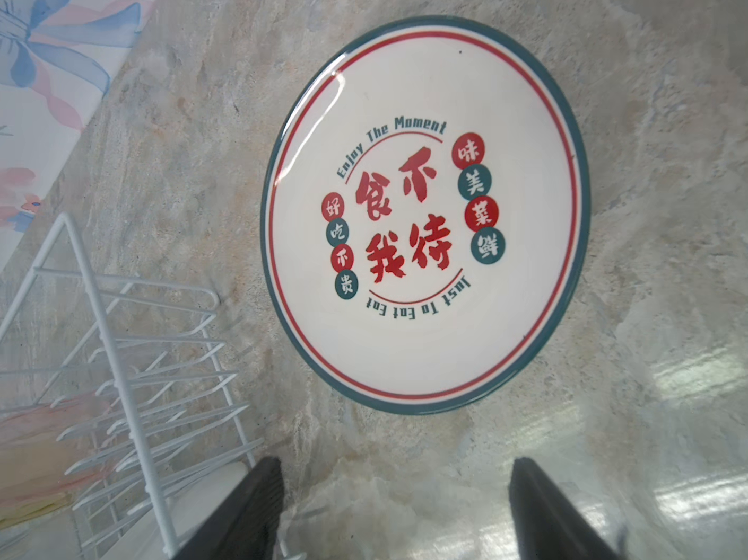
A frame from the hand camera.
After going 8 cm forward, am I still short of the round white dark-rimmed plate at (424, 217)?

yes

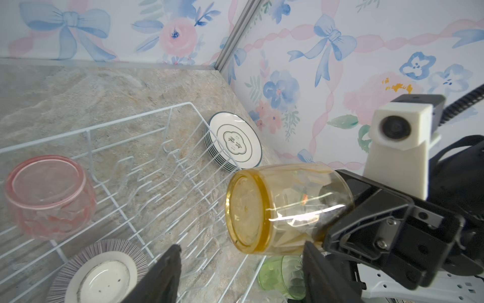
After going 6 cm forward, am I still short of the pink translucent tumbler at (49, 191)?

yes

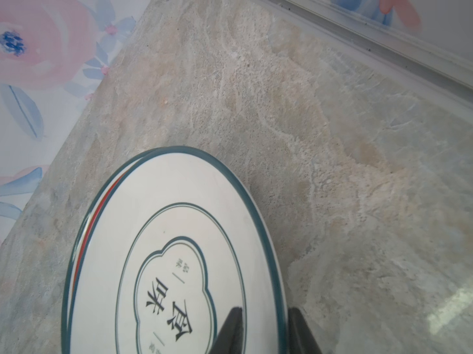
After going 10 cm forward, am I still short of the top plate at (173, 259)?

no

